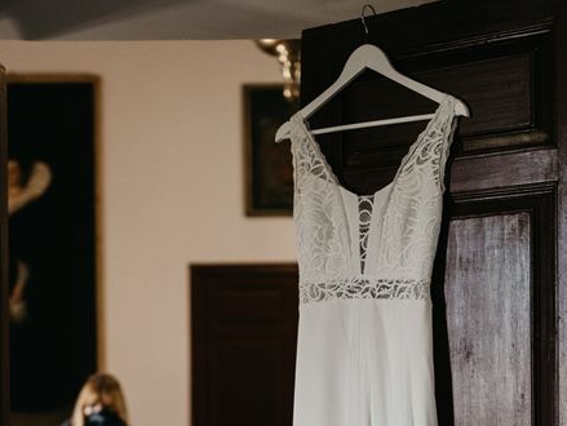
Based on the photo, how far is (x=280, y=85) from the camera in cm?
842

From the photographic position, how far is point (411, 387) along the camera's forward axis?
268 cm

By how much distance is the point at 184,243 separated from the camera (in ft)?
27.4

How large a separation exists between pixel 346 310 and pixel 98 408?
10.8ft

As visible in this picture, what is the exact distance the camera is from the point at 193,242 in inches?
328

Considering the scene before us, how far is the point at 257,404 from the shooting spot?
8348 mm

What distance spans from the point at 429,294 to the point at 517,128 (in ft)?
1.37

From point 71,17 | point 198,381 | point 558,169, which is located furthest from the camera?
point 198,381

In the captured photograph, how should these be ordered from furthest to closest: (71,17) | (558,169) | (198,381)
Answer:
1. (198,381)
2. (71,17)
3. (558,169)

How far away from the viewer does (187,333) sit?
27.3ft

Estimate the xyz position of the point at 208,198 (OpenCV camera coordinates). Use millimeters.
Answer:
(-521, -103, 8368)

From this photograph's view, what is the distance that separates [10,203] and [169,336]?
1.43 meters

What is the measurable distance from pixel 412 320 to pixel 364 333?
14cm

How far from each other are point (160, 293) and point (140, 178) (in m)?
0.81

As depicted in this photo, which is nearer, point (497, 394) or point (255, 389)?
point (497, 394)

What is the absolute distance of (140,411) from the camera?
8217 millimetres

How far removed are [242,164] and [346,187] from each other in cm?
544

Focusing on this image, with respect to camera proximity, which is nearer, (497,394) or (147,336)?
(497,394)

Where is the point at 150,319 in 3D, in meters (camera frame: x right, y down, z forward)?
(-0.92, 0.74, 8.31)

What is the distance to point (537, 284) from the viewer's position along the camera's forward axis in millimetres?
2629

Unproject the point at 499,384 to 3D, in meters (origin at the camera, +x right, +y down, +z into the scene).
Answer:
(0.48, 0.38, 2.66)

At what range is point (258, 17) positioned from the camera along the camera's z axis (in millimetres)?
3069

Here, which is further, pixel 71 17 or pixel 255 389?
pixel 255 389
